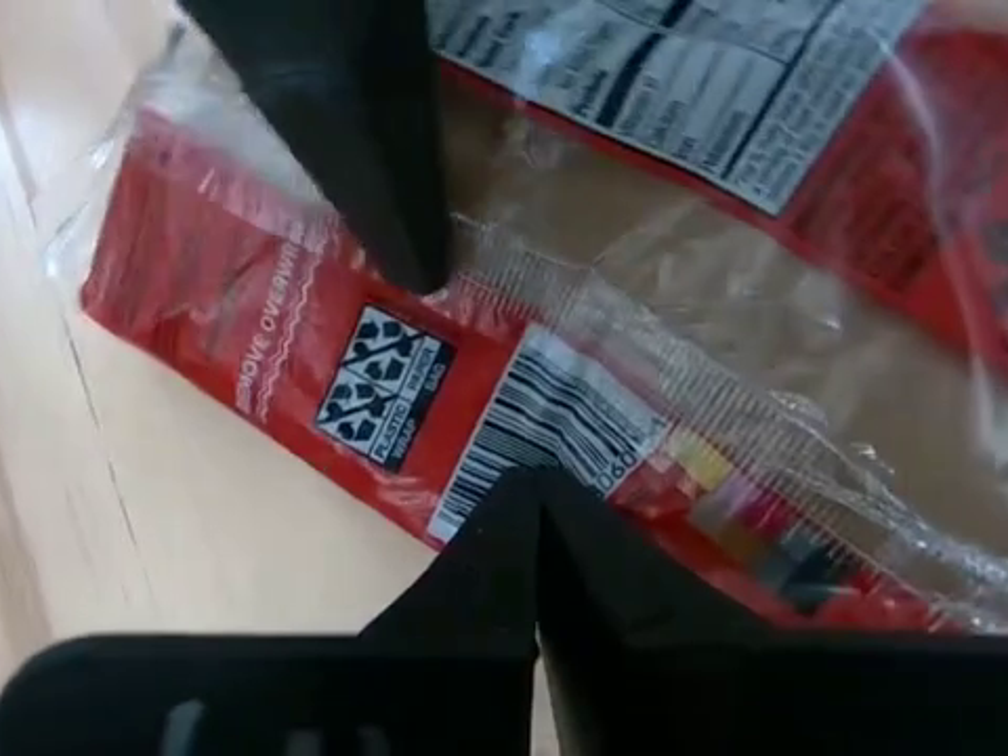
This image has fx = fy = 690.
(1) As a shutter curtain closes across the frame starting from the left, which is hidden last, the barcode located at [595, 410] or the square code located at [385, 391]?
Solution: the barcode
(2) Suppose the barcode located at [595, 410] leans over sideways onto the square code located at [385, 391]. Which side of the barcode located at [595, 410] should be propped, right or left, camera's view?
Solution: left
